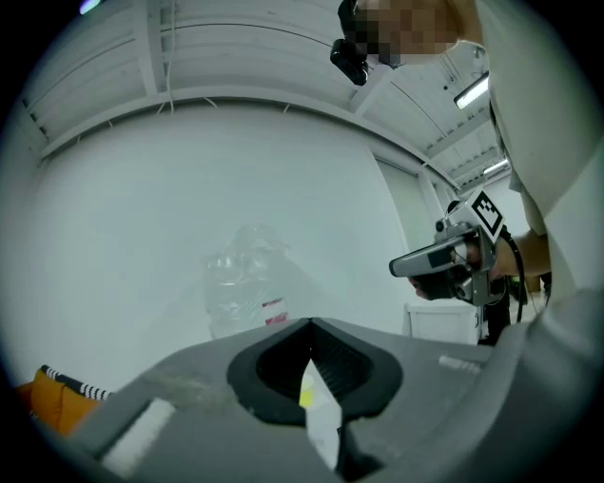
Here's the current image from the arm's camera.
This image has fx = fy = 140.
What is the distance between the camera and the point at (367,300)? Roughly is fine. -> 84 cm from the camera.
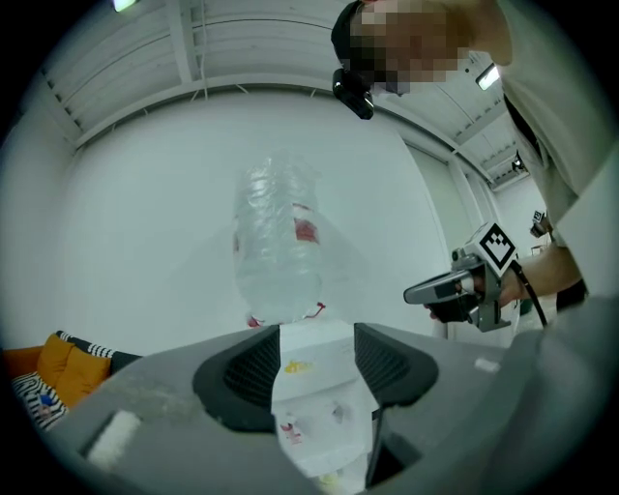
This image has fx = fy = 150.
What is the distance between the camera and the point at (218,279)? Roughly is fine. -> 58 cm from the camera.
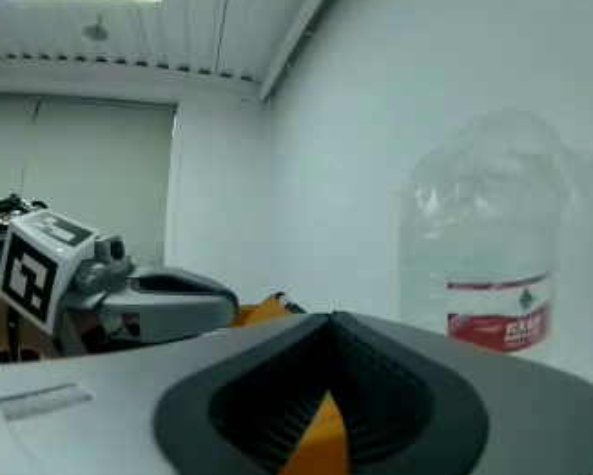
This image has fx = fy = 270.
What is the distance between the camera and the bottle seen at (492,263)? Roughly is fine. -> 31 cm from the camera.
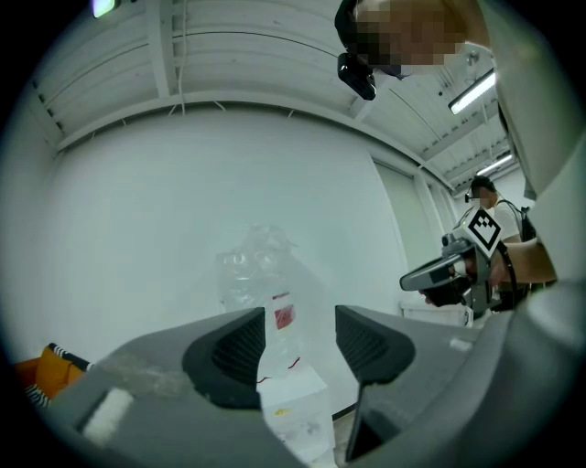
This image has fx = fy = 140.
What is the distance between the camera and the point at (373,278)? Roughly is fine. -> 92 cm from the camera.
